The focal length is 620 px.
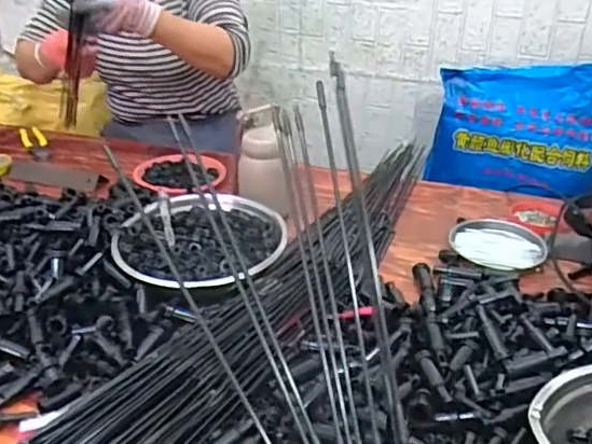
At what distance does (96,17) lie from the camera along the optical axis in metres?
1.065

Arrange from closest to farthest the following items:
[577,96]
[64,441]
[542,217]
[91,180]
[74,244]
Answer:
[64,441] → [74,244] → [542,217] → [91,180] → [577,96]

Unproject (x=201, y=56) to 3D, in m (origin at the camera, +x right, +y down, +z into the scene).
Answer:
(-0.189, -0.330, 1.231)

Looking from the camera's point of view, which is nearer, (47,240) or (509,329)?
(509,329)

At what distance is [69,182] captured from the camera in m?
1.152

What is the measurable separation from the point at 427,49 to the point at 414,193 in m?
0.974

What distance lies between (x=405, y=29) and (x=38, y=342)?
5.113 feet

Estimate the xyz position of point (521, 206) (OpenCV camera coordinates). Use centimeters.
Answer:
(38.2, -2.7, 104.5)

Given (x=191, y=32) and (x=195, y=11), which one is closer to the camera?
(x=191, y=32)

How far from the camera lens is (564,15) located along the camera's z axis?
1.753m

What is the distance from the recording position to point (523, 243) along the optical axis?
93.1cm

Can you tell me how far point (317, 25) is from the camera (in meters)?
2.035

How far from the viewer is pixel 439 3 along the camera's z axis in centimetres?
185.3

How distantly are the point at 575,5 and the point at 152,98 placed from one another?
1.197m

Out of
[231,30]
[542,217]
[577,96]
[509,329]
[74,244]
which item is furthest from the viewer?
[577,96]

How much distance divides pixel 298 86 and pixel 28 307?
5.159 ft

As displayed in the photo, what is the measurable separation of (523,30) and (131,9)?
1.197 m

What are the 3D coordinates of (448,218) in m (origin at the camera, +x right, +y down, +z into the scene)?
(0.252, -0.006, 1.023)

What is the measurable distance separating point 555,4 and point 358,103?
698 mm

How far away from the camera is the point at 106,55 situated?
1.424 meters

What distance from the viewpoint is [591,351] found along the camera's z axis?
2.195 feet

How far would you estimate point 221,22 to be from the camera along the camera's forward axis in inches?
50.17

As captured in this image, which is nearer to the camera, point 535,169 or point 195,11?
point 195,11
